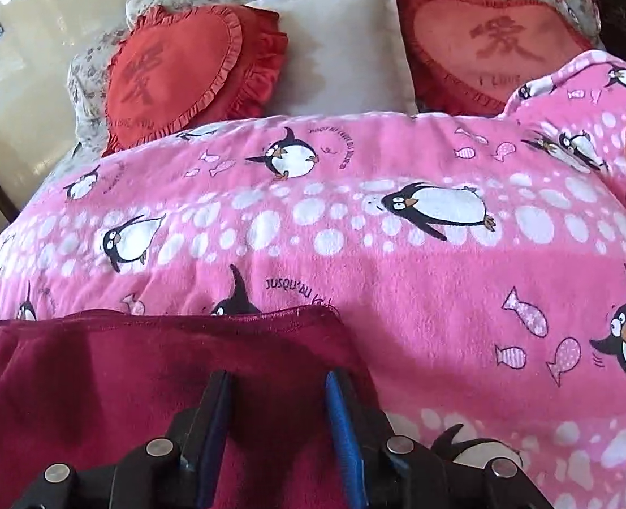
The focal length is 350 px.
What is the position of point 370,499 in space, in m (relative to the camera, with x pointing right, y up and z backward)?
(0.014, -0.052, -0.062)

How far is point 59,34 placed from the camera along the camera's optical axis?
763 mm

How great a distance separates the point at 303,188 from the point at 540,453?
0.177m

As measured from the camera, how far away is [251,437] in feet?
0.348

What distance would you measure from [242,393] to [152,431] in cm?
4.4

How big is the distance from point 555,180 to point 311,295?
0.484ft

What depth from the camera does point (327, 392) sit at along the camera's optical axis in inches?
4.32

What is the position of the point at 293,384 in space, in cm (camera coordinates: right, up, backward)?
(-0.7, -4.6, -11.8)

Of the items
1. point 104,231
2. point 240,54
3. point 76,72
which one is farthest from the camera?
point 76,72

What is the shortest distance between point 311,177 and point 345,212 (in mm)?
54

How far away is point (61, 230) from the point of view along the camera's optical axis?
232mm

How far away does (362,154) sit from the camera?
216 millimetres

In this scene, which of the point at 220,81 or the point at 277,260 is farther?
the point at 220,81

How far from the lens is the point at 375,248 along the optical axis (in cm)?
15.0

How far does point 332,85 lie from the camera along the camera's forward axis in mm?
497

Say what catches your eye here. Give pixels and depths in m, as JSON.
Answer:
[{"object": "heart cushions", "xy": [181, 65], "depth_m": 0.471}]

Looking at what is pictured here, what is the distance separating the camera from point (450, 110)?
55.8 cm

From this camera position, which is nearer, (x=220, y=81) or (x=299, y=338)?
(x=299, y=338)
